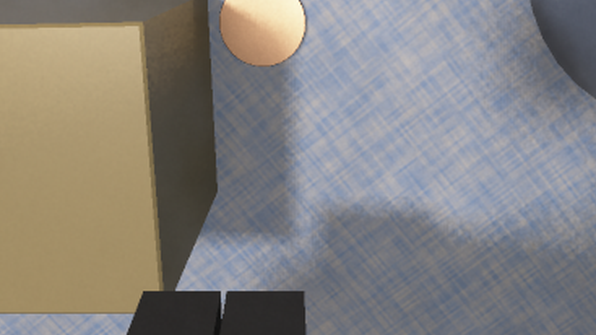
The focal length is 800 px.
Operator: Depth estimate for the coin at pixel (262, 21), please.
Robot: about 210 millimetres
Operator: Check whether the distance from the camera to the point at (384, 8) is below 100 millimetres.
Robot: nope
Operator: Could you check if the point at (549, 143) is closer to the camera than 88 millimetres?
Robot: nope
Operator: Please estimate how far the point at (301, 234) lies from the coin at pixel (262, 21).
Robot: about 61 millimetres
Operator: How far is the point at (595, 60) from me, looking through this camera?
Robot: about 169 millimetres
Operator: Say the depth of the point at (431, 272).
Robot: about 230 millimetres
